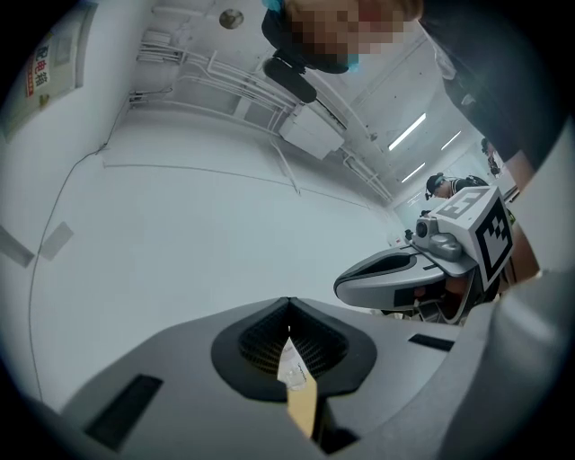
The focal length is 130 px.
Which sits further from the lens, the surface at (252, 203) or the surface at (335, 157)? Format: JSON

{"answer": "surface at (335, 157)"}

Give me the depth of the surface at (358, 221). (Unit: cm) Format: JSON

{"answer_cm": 204.7}

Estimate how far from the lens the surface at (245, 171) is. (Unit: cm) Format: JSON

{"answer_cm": 111.2}

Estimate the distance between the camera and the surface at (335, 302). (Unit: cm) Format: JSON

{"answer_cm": 89.7}

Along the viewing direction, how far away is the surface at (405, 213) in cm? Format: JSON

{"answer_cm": 467.6}

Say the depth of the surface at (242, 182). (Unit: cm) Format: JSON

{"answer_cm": 101.7}

